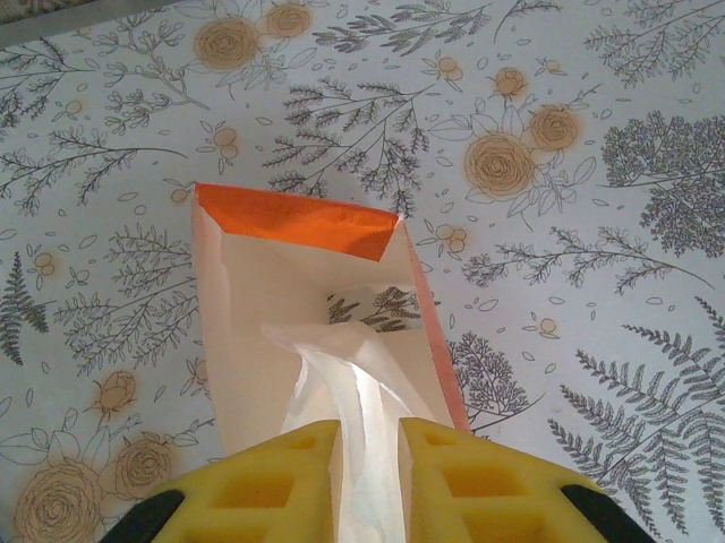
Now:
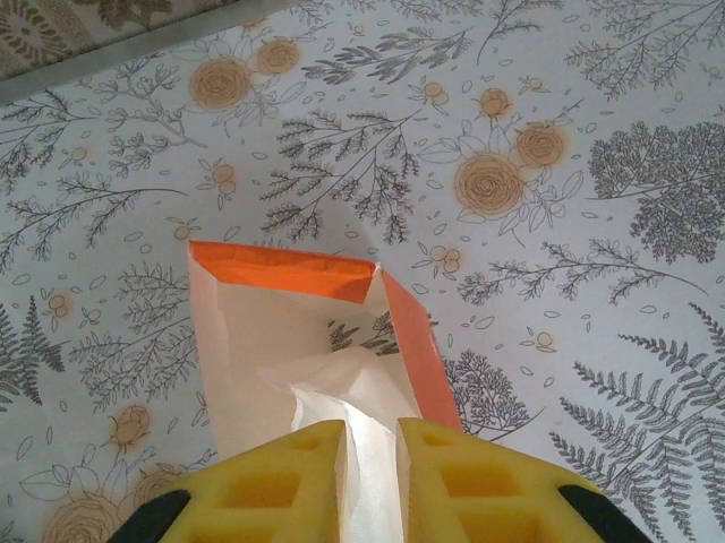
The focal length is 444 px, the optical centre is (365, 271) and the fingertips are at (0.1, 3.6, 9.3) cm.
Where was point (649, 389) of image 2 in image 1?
[651, 381]
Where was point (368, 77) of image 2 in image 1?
[381, 47]
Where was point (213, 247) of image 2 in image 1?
[221, 190]
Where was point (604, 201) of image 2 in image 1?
[615, 190]
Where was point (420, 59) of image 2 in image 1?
[436, 32]
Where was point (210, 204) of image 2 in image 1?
[210, 167]
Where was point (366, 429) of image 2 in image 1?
[372, 396]
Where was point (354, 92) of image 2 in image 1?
[365, 61]
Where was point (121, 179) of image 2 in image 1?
[118, 136]
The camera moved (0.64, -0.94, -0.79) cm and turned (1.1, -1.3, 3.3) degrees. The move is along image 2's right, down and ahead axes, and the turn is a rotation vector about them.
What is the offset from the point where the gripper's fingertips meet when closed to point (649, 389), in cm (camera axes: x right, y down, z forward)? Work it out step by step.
Match in image 1: (651, 381)
Lens distortion: small
With the camera's turn undone = (651, 381) rotated by (-1.1, 1.3, -3.3) degrees = (673, 375)
Shift in x = 673 - 649 = 24 px
Pixels from centre = 673 - 365 = 308 px
Depth = (focal length * move right - pixels from centre * move ahead) / shift = (444 * 0.64 - 308 * (-0.79)) / 24 = (284.16 - (-243.32)) / 24 = 527.48 / 24 = 22.0 cm
Right of the camera ≈ 14.3 cm
Down from the camera ≈ 6.0 cm
Offset = (right, down, depth) - fingertips = (14.3, 6.0, 22.0) - (0.1, 3.6, 9.3) = (14.2, 2.4, 12.7) cm
Between the fingers? no
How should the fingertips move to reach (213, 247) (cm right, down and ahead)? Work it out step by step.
Match in image 1: (221, 190)
Lens distortion: small
With the camera's turn undone = (221, 190) rotated by (-1.1, 1.3, -3.3) degrees = (228, 207)
Shift in y = 207 - 247 = -40 px
Pixels from centre = 207 - 271 = -64 px
Depth = (focal length * move down - pixels from centre * move ahead) / shift = (444 * (-0.94) - (-64) * (-0.79)) / (-40) = (-417.36 - 50.56) / (-40) = -467.92 / (-40) = 11.7 cm
Right of the camera = (x - centre x) * depth / focal length = (213 - 365) * 11.7 / 444 = -4.0 cm
Down from the camera = (y - centre y) * depth / focal length = (247 - 271) * 11.7 / 444 = -0.6 cm
Offset = (right, down, depth) - fingertips = (-4.0, -0.6, 11.7) - (0.1, 3.6, 9.3) = (-4.1, -4.2, 2.4) cm
Between the fingers? no
